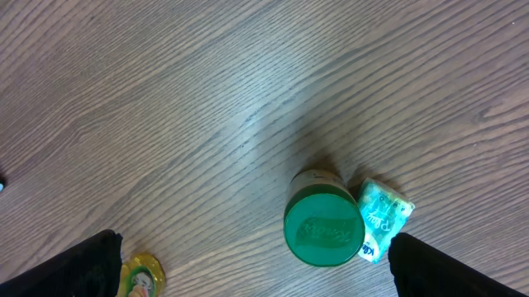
In Hebrew reading order, which of the small yellow bottle located at x=142, y=277 or the green-lidded jar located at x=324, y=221 would be read last? Answer: the small yellow bottle
Sweeping your gaze from the left side of the picture, which of the small yellow bottle located at x=142, y=277 or the green-lidded jar would you notice later? Answer: the green-lidded jar
Which of left or right would make the claim 'the small teal packet located at x=386, y=209 isn't on the gripper's ___' a lie, judging by the camera view? Answer: right
Could a small leftward step, from the camera's view, help line the gripper up with the small teal packet located at x=386, y=209? Answer: no
